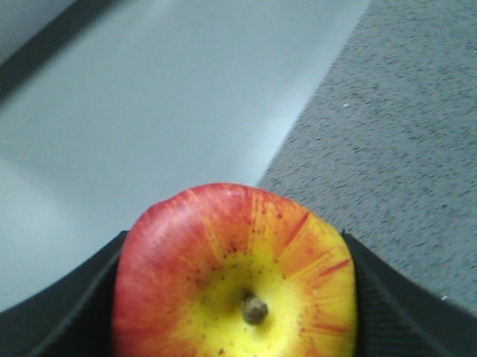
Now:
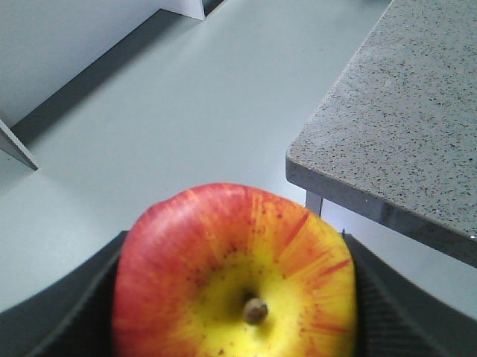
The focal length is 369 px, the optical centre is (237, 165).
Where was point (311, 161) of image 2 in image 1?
hidden
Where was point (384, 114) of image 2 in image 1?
[355, 149]
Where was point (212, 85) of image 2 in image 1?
[177, 57]
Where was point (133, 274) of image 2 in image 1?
moved
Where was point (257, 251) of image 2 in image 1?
moved
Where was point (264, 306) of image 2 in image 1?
moved
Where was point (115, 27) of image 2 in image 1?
out of view
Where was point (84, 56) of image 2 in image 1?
[35, 21]
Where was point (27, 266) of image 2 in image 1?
out of view
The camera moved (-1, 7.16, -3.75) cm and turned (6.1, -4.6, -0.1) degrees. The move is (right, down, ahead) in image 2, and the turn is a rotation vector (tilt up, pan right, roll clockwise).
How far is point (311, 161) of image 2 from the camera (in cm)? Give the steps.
Match in image 1: hidden, so can't triangulate
Depth by eye: about 34.3 cm
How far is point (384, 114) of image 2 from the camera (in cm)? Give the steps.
Match in image 1: (355, 149)
Lens distortion: small
With the camera's turn undone = (355, 149) rotated by (-6.1, 4.6, 0.1) degrees = (389, 189)
Disparity in y = 189 - 114 = 75 px
Pixels from centre = 189 - 165 = 24 px
Depth = (focal length * move down - pixels from centre * move ahead) / disparity = (369 * 7.16 - 24 * (-3.75)) / 75 = (2642.04 - (-90)) / 75 = 2732.04 / 75 = 36.4 cm
